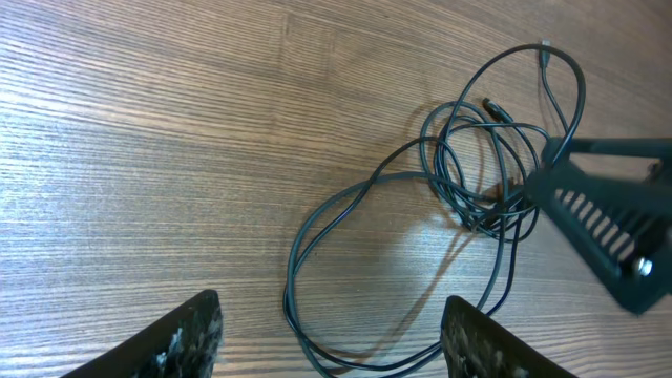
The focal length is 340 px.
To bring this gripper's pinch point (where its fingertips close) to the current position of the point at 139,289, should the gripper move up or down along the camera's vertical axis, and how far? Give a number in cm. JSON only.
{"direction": "down", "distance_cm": 2.3}

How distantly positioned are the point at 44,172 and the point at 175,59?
9.5 cm

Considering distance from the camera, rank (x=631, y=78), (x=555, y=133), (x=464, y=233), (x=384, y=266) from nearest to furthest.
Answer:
(x=384, y=266)
(x=464, y=233)
(x=555, y=133)
(x=631, y=78)

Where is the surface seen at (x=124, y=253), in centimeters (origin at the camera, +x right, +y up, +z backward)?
(-12.0, -3.6, -19.2)

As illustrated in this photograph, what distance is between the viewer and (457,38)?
0.30m

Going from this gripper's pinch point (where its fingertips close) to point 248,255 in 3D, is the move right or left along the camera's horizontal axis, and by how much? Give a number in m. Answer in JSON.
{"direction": "left", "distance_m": 0.056}

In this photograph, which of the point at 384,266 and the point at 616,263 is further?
the point at 384,266

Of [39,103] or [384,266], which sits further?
[384,266]

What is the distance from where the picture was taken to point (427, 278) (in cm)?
27.9

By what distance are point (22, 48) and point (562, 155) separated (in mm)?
322

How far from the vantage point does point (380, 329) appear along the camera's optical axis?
25.9 cm

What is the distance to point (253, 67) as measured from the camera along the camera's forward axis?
0.23 meters

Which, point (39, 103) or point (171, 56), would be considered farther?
point (171, 56)

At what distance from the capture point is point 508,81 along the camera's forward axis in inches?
12.97

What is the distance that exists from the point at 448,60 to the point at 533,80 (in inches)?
4.45

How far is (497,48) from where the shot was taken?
0.32m

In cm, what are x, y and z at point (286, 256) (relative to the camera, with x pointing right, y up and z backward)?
(-3.4, -4.5, -23.1)

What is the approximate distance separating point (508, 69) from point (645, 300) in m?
0.24

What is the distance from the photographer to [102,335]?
18.6cm

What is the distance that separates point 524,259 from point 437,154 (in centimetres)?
14.4

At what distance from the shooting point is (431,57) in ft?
0.95

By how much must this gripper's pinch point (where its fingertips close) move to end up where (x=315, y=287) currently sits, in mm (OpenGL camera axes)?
(-14, -34, -143)

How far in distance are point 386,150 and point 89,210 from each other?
0.650 feet

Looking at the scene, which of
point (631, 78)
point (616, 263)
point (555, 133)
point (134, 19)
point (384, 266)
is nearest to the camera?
point (616, 263)

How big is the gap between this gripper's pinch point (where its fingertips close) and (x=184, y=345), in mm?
39

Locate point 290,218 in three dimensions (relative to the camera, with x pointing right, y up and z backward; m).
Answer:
(-0.032, -0.020, -0.233)

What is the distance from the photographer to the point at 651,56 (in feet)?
1.46
